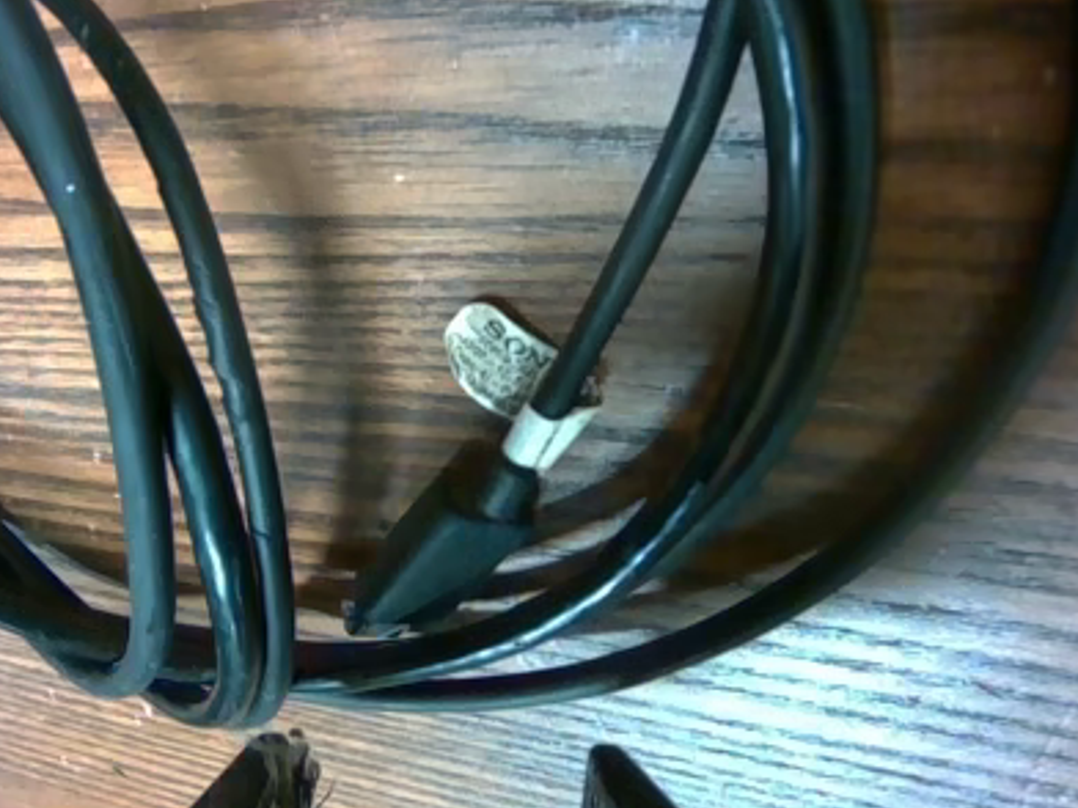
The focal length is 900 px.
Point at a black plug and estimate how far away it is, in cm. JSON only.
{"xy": [460, 529], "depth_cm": 9.6}
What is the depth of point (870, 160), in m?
0.071
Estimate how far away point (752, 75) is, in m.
0.072
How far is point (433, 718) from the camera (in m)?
0.125
